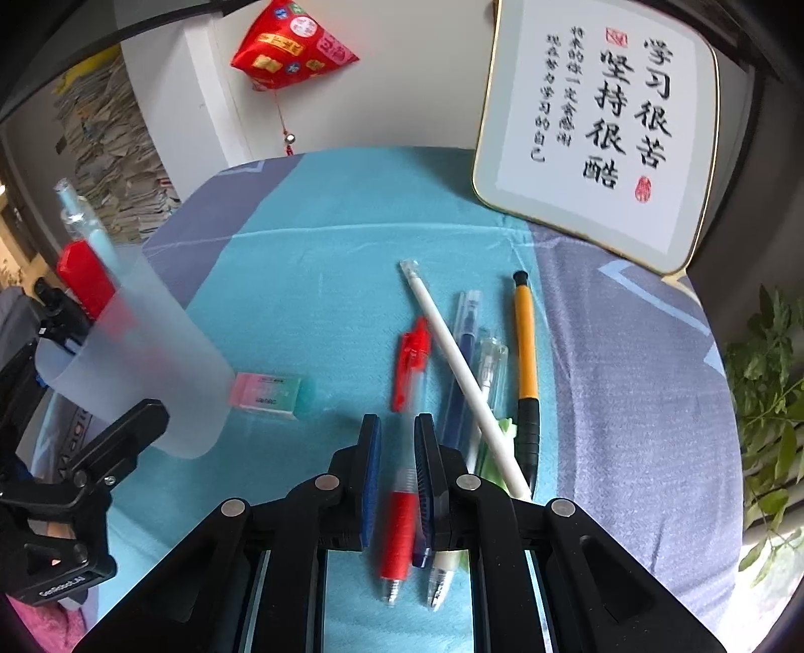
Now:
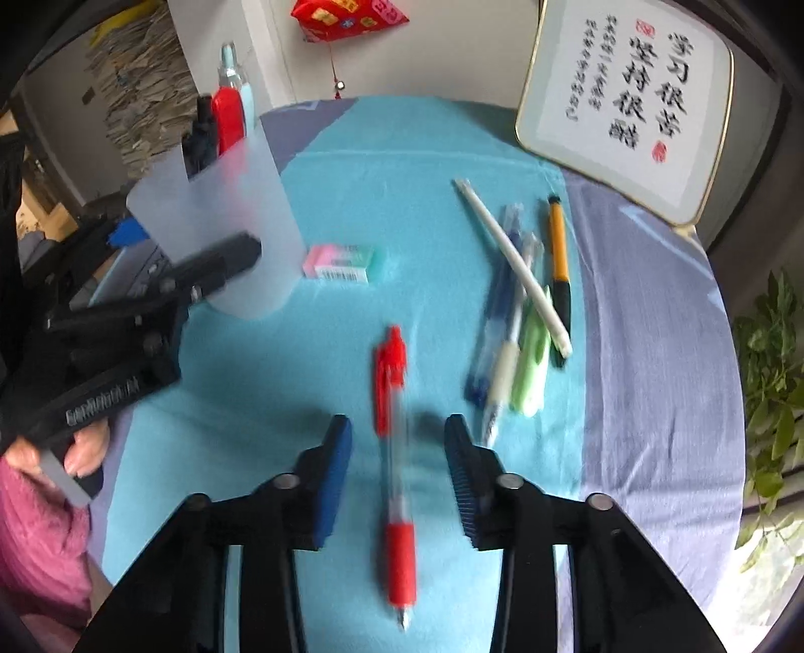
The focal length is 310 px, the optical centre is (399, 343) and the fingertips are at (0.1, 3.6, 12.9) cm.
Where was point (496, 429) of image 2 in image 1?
[445, 592]
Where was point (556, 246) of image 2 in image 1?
[522, 346]
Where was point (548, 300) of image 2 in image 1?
[510, 435]
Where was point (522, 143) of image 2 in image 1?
[482, 199]
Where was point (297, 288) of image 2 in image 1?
[229, 423]
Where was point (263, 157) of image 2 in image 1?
[151, 298]
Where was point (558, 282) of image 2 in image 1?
[524, 400]
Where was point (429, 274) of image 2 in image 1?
[369, 405]
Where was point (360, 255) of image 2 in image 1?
[286, 390]
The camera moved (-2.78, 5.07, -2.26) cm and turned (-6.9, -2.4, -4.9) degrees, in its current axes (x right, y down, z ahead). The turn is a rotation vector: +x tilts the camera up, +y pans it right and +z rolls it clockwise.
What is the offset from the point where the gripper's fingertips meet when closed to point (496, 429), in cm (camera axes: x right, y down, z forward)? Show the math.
Same point in image 1: (445, 592)
Lens distortion: too large to triangulate
Depth by eye ~ 12.5 cm
Right of the camera ~ 4.2 cm
Down from the camera ~ 3.7 cm
Offset = (right, down, depth) - fingertips = (4.2, 3.7, 12.5) - (0.1, 3.6, 12.9) = (4.1, 0.1, -0.4) cm
Between the fingers? maybe
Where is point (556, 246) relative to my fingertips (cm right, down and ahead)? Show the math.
Same point in image 1: (522, 346)
Lens distortion: too large to triangulate
Depth by eye ~ 16.5 cm
Right of the camera ~ 9.5 cm
Down from the camera ~ -5.9 cm
Offset = (right, down, depth) - fingertips = (9.5, -5.9, 16.5) - (0.1, 3.6, 12.9) = (9.4, -9.5, 3.6) cm
Between the fingers? no
